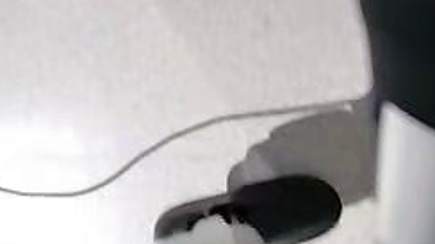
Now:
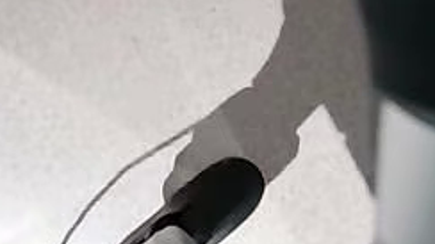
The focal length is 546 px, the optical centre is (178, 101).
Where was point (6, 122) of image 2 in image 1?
[115, 45]
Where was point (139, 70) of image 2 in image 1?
[260, 49]
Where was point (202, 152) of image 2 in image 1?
[287, 154]
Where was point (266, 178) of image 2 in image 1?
[339, 207]
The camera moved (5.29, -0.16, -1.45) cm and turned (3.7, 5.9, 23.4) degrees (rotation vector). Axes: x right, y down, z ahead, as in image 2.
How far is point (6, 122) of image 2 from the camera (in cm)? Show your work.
In image 1: (115, 45)
Lens distortion: small
Corrected for the turn = (115, 45) rotated by (-3.7, -5.9, -23.4) degrees = (49, 120)
Disparity in x = 49 - 6 = 43 px
Pixels from centre = 49 - 178 = -129 px
Depth = (focal length · move right - pixels from centre · move ahead) / disparity = (546 · 5.29 - (-129) · (-1.45)) / 43 = (2888.34 - 187.05) / 43 = 2701.29 / 43 = 62.8 cm
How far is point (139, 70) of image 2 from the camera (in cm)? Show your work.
In image 1: (260, 49)
Lens distortion: small
Corrected for the turn = (260, 49) rotated by (-3.7, -5.9, -23.4) degrees = (185, 67)
Disparity in x = 185 - 139 = 46 px
Pixels from centre = 185 - 178 = 7 px
Depth = (focal length · move right - pixels from centre · move ahead) / disparity = (546 · 5.29 - 7 · (-1.45)) / 46 = (2888.34 - (-10.15)) / 46 = 2898.49 / 46 = 63.0 cm
